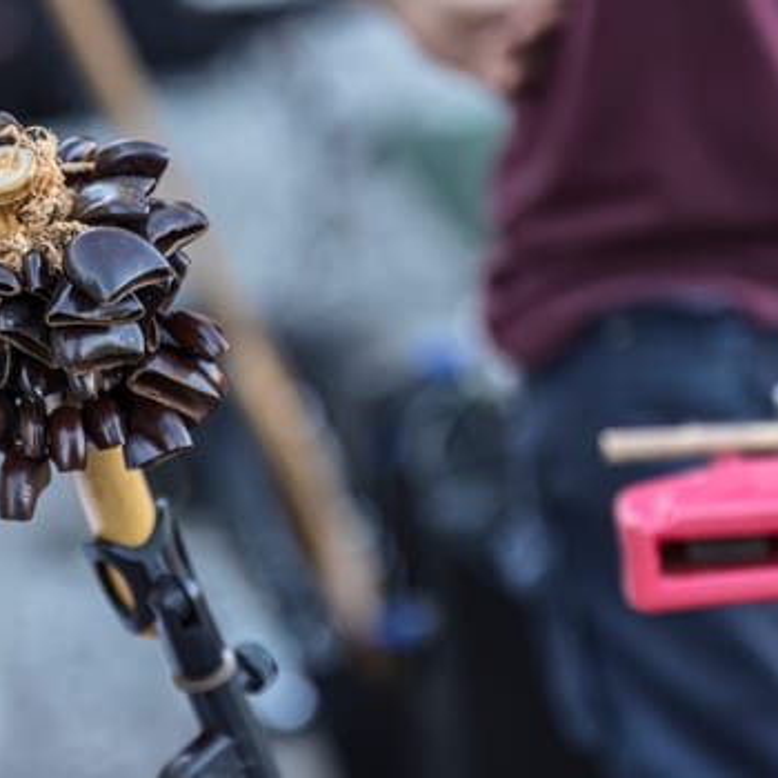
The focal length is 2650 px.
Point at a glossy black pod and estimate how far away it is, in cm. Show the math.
Position in the image: (114, 263)
Edge pixels: (65, 261), (172, 270)
Apparent size = √((172 − 65)² + (270 − 261)²) = 107 px
True size ≈ 3.4 cm
Distance = focal length × true size ÷ apparent size = 2650 × 3.4 ÷ 107 = 84.2 cm
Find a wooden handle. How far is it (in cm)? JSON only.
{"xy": [107, 467], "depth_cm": 91.2}
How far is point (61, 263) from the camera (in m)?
0.845
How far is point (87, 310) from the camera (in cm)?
83.6
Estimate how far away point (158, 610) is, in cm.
96.0
